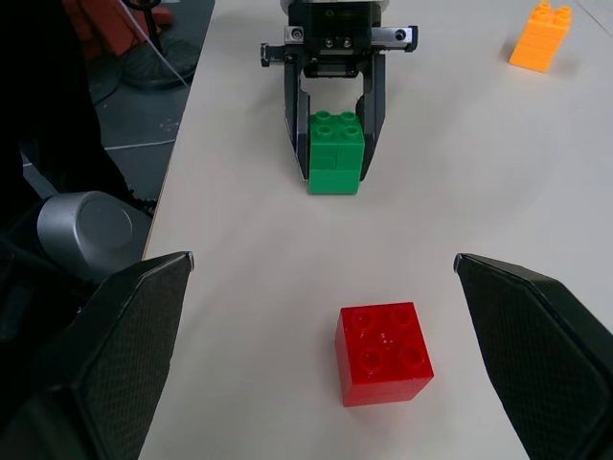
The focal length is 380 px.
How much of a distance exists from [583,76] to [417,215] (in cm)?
23.1

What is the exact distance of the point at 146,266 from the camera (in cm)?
7.8

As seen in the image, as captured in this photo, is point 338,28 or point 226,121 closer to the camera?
point 338,28

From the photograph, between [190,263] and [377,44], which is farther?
[377,44]

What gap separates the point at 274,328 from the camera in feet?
0.603

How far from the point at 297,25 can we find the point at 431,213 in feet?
0.444

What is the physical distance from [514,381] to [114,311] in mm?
76

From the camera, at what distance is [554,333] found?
6.4cm

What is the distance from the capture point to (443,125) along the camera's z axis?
0.279 metres

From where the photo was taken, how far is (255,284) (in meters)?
0.199

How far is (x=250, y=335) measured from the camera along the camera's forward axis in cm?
18.1

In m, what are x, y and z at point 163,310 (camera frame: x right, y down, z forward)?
(-0.030, 0.017, 0.081)

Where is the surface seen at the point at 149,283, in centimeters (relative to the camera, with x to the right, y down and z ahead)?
(-3.0, 1.1, 7.4)

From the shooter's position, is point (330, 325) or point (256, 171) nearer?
point (330, 325)

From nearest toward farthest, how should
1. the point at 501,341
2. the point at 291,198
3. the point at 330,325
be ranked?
the point at 501,341
the point at 330,325
the point at 291,198

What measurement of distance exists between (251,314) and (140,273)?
119 mm

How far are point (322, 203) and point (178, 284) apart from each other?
15.3cm

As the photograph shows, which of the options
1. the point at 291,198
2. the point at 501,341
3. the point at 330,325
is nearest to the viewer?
the point at 501,341

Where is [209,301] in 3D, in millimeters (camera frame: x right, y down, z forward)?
(-47, 37, 193)

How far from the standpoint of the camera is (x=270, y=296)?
19.4cm

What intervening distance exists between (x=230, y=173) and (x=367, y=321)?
0.467 feet

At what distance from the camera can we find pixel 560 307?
0.217 feet

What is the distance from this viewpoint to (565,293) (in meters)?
0.069
